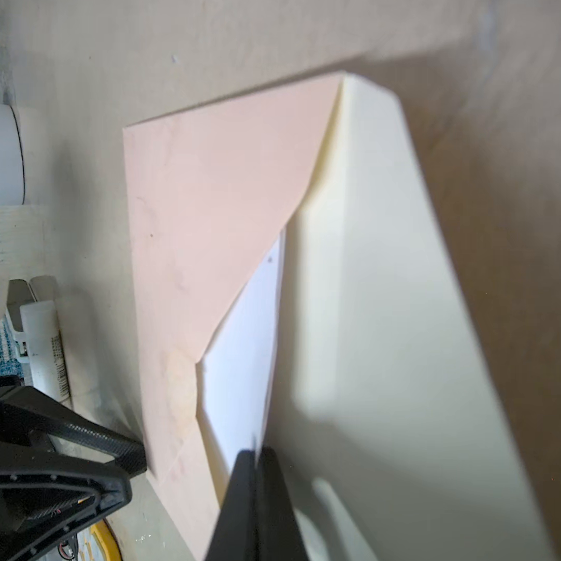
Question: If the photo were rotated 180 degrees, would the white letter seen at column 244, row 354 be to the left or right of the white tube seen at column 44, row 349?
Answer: left

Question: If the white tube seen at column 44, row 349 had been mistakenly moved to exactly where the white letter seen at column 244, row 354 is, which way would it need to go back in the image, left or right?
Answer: left

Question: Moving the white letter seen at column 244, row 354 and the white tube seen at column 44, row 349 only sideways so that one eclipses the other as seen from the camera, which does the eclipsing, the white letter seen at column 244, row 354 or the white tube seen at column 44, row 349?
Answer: the white letter

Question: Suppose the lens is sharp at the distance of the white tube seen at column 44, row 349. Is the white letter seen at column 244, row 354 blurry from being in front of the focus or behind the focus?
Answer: in front of the focus

